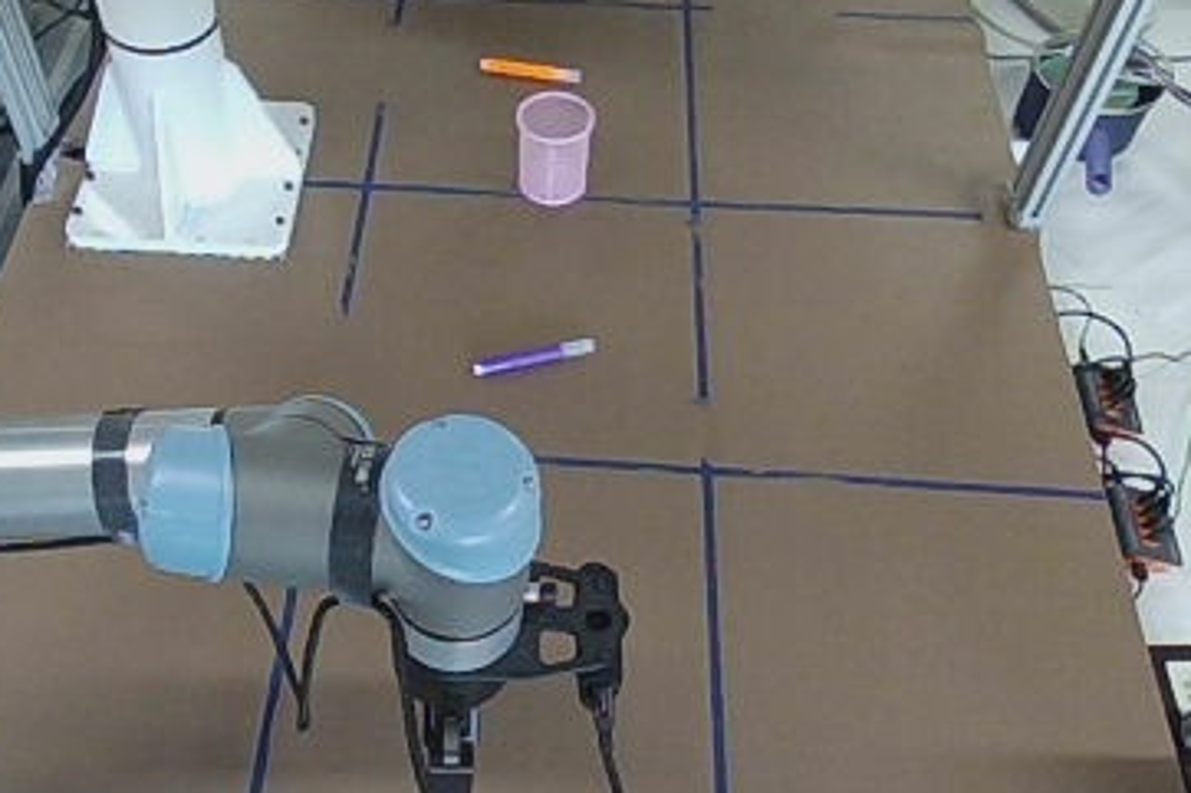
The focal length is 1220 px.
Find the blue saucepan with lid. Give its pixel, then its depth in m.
(1136, 83), 1.621 m
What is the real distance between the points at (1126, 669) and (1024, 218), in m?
0.574
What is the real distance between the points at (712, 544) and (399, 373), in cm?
38.2
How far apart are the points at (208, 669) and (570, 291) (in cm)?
59.4
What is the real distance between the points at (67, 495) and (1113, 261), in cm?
138.7
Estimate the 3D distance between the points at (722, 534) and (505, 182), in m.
0.554
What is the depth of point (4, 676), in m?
1.106
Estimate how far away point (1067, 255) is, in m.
1.561
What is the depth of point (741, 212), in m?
1.463
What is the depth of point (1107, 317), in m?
1.488
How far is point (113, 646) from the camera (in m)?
1.124
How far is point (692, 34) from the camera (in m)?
1.663
